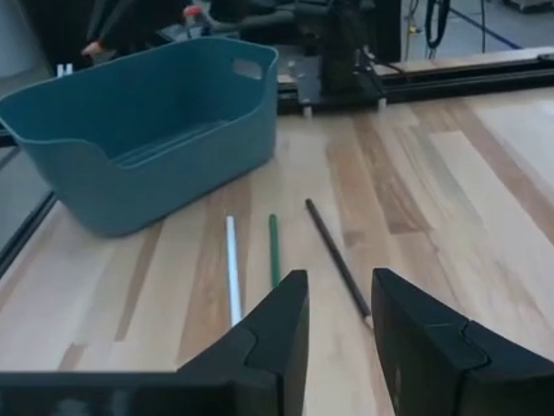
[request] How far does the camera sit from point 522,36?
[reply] 3542mm
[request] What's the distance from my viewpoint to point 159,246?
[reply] 407mm
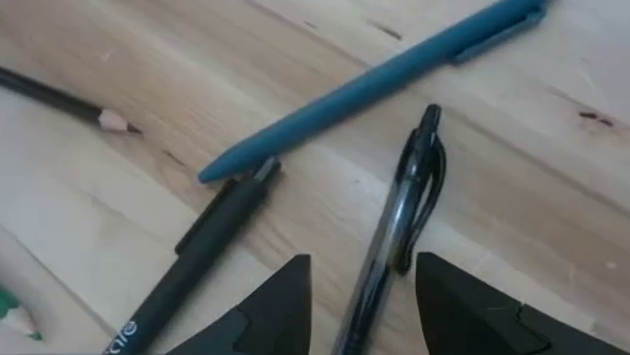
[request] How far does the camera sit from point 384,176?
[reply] 135mm
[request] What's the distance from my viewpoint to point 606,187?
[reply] 126mm
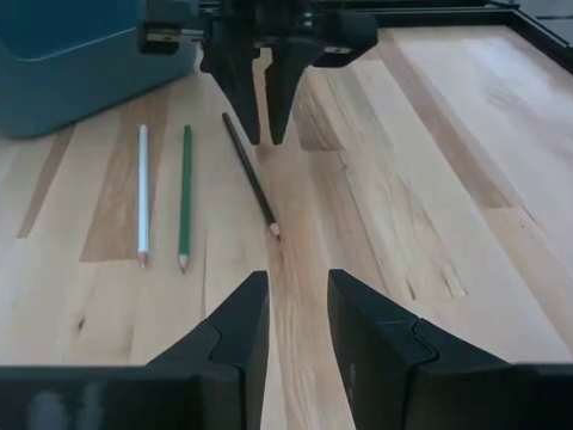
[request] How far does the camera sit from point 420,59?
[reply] 522mm
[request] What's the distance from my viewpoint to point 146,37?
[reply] 260mm
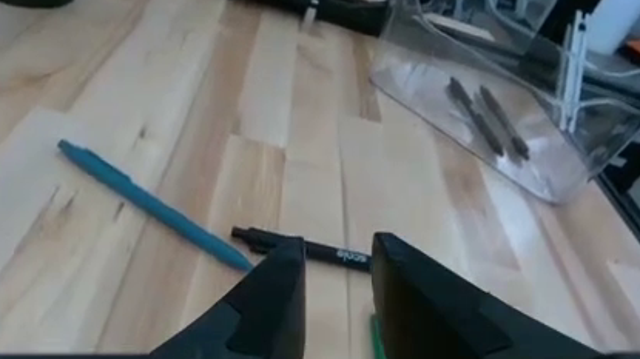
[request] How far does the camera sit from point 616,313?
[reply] 360mm
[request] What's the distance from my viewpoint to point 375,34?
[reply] 644mm
